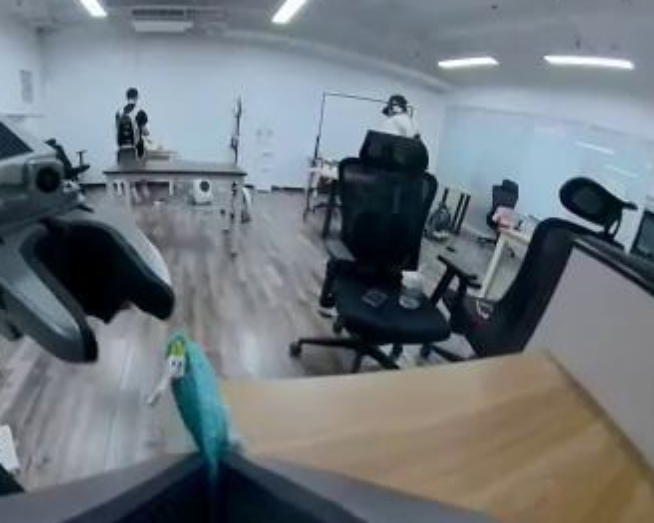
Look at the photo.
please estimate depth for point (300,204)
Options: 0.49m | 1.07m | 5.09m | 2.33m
5.09m
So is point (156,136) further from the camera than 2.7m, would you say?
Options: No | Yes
Yes
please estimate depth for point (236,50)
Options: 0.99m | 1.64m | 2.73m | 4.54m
4.54m
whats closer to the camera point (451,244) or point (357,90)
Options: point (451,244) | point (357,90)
point (451,244)
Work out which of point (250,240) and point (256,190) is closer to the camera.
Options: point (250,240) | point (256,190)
point (250,240)
